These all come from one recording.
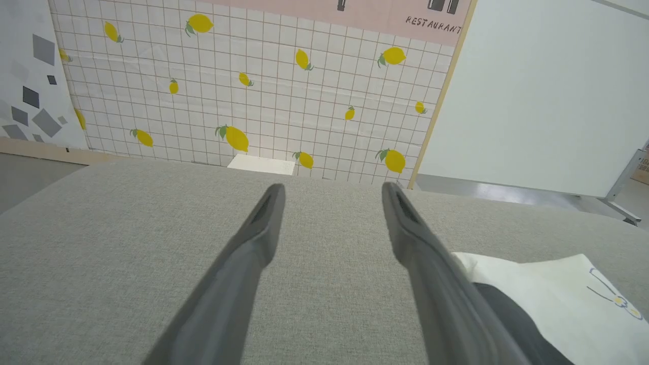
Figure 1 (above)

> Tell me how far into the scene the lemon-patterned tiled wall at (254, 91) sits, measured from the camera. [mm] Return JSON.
{"value_mm": 841}
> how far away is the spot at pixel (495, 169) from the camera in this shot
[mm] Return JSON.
{"value_mm": 1184}
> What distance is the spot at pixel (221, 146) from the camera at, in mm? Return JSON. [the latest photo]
{"value_mm": 941}
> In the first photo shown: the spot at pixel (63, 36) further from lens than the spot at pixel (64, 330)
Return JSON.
{"value": true}
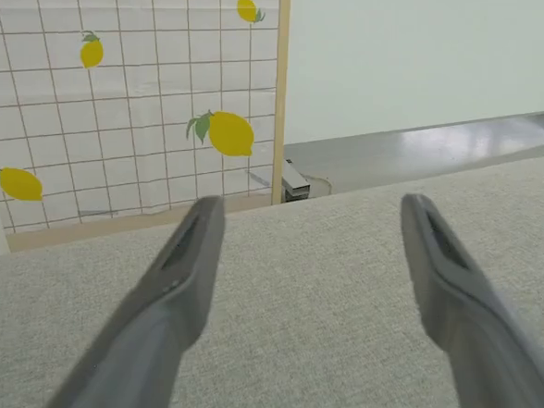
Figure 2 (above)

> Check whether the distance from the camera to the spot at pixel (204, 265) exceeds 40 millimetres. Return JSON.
{"value": true}
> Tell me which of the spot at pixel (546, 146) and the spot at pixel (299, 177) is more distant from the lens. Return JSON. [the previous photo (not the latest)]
{"value": "spot at pixel (546, 146)"}
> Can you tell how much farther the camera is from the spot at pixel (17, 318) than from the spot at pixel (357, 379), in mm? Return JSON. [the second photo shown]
{"value_mm": 30}
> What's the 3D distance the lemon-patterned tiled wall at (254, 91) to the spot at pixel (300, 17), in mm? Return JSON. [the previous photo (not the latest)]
{"value_mm": 273}
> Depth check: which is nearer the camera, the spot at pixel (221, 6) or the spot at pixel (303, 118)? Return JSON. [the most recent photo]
{"value": "spot at pixel (221, 6)"}
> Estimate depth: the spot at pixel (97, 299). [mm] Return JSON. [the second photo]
{"value_mm": 238}
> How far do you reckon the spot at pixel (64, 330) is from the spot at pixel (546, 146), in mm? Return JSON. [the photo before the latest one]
{"value_mm": 1577}
